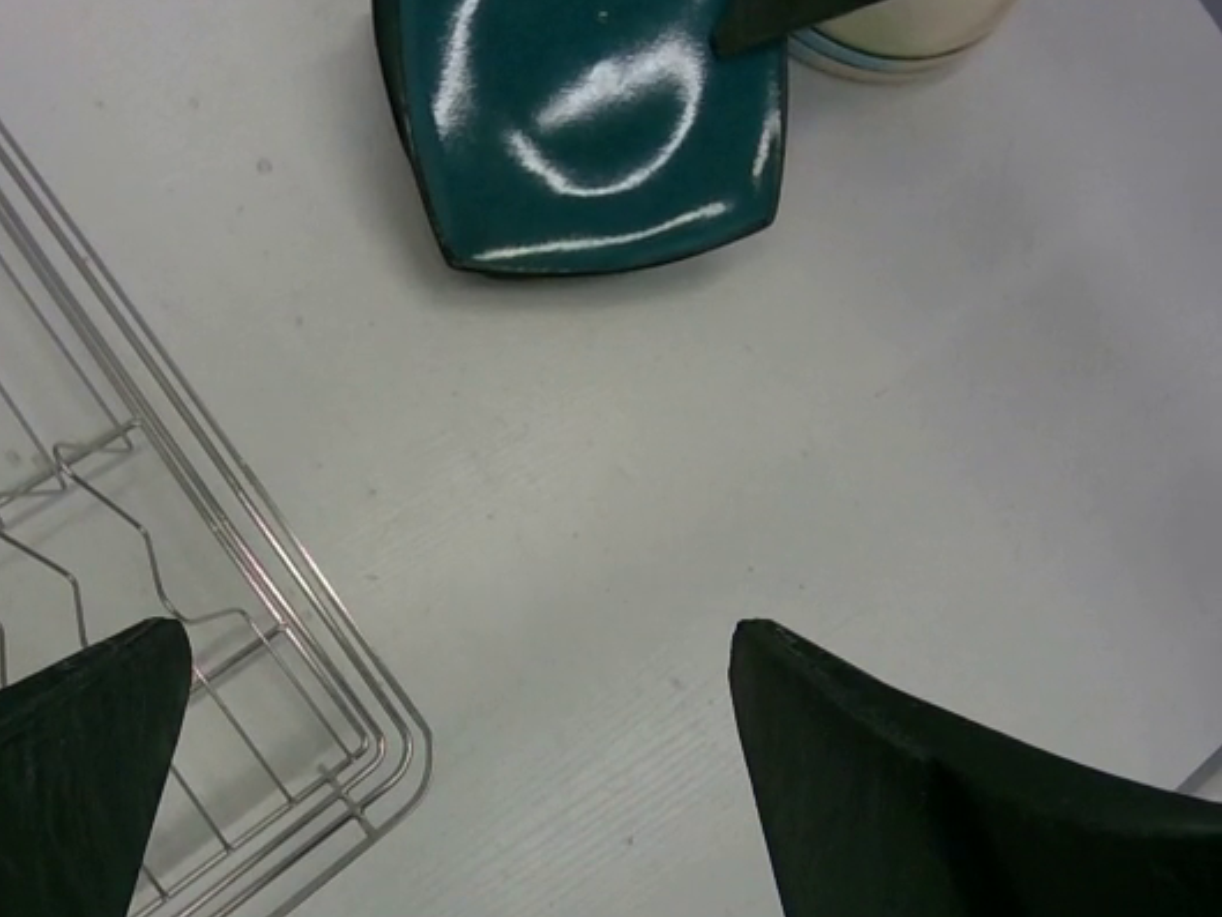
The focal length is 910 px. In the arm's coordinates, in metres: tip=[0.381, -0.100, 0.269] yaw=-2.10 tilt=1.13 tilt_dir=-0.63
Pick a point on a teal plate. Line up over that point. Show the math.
Teal plate: pixel (590, 123)
Where the gripper would land: (354, 708)
Error right in the image: about 0.103 m
Error up in the image: about 0.283 m
Image right, in the arm's axes = (cos(yaw), sin(yaw)) = (cos(-2.10), sin(-2.10)) = (-0.505, -0.863)
Image up, in the arm's axes = (-sin(yaw), cos(yaw)) = (0.863, -0.505)
Move = error right * image right + error up * image up = 0.103 * (-0.505, -0.863) + 0.283 * (0.863, -0.505) = (0.192, -0.232) m
Goal = tip + move = (0.381, -0.100) + (0.192, -0.232) = (0.573, -0.332) m
Distance to move = sqrt(0.192^2 + (-0.232)^2) = 0.301 m
Lined up already (within 0.02 m)? 0.301 >= 0.02, so no
